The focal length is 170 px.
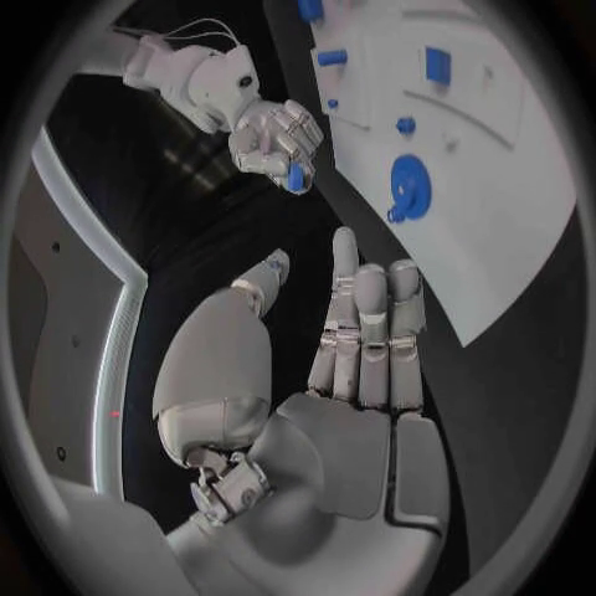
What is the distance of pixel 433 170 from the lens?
0.381 feet

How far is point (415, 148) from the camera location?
0.413 ft

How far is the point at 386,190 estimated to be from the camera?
21.4cm

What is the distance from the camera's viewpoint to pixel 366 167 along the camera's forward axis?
0.238 metres

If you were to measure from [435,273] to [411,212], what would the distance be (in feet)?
0.221

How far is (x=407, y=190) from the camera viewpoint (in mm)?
145

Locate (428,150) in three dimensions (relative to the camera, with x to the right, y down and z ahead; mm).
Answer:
(126, -116, 111)

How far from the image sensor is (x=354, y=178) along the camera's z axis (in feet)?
0.990

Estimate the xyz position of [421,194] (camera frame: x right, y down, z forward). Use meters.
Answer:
(0.126, -0.087, 0.135)

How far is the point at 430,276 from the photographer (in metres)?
0.179

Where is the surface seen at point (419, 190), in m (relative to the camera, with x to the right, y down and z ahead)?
(0.124, -0.091, 0.136)

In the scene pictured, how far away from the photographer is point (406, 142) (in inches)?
5.24

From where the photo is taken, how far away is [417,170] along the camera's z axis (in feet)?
0.418
